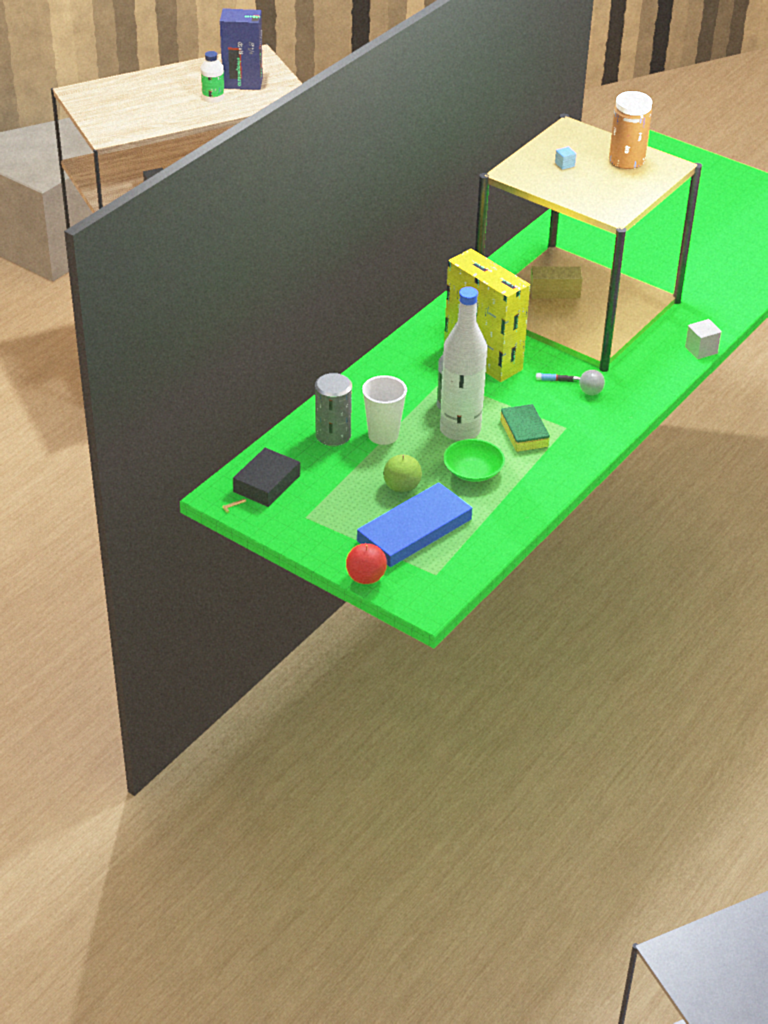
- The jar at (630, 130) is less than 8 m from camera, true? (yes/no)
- Yes
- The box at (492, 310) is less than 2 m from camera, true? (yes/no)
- No
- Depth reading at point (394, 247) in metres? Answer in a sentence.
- Point (394, 247) sits 3.84 m from the camera.
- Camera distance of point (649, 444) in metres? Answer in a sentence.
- Point (649, 444) lies at roughly 4.81 m from the camera.
